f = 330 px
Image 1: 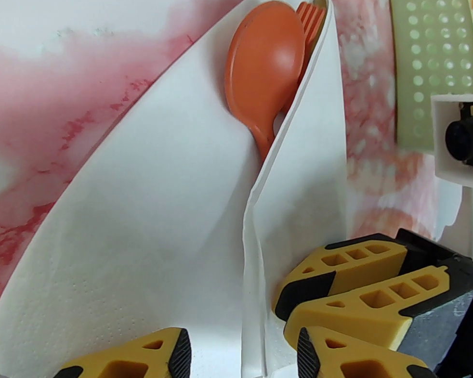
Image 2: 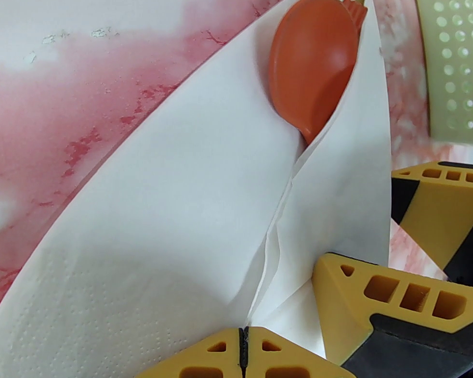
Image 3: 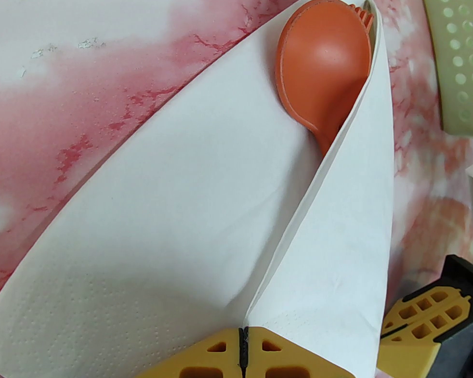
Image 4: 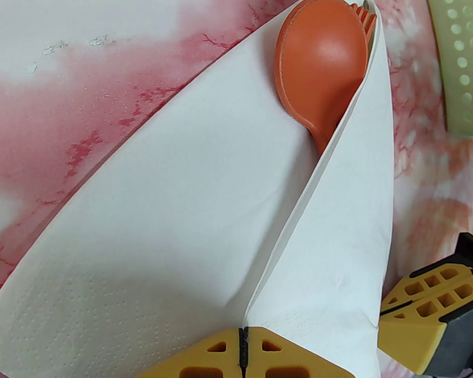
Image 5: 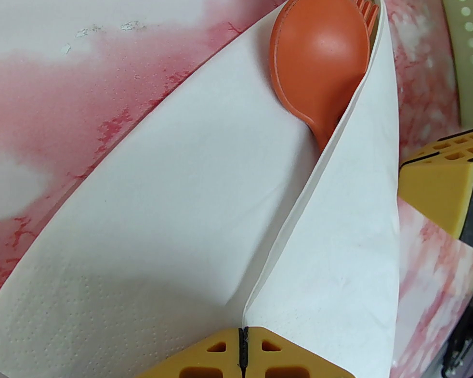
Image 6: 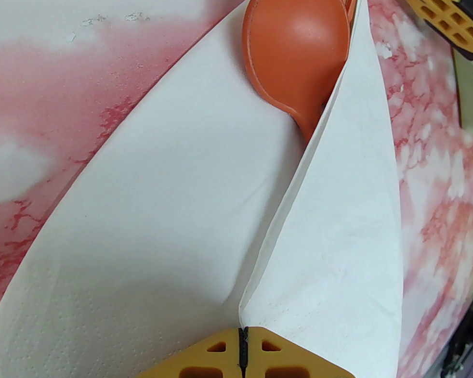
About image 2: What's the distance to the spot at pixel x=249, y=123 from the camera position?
Maybe 9cm.
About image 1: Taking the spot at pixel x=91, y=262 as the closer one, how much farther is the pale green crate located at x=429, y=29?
It's 14cm farther away.
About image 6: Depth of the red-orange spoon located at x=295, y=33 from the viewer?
9cm from the camera.
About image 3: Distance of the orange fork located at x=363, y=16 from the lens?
I'd estimate 10cm.
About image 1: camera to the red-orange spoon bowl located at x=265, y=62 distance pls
The depth is 10cm.
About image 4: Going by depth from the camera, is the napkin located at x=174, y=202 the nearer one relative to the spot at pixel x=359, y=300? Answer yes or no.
Yes
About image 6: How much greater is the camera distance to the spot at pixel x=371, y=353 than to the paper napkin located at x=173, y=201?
Around 5cm deeper.
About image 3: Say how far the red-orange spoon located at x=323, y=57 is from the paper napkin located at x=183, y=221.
I'd say 6cm.
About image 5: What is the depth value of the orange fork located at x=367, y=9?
About 10cm from the camera.
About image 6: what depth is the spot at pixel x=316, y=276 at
Roughly 11cm from the viewpoint.
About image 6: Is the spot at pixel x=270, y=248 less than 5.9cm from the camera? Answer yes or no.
No
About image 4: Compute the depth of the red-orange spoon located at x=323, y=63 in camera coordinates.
The camera is 9cm from the red-orange spoon located at x=323, y=63.
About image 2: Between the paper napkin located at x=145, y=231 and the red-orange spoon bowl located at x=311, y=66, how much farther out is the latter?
2cm, approximately.
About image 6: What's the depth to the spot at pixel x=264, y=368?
I'd say 7cm.
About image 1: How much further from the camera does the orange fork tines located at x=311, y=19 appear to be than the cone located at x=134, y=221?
That's about 3cm.
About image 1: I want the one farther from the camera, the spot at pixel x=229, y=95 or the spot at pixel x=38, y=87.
The spot at pixel x=229, y=95 is the farther one.
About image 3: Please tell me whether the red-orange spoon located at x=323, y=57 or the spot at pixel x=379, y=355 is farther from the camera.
the spot at pixel x=379, y=355
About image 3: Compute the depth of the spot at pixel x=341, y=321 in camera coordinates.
The spot at pixel x=341, y=321 sits about 12cm away.
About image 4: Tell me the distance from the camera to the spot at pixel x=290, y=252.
It's 10cm away.
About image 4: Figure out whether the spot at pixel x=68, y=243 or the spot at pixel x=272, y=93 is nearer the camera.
The spot at pixel x=68, y=243 sits closer.
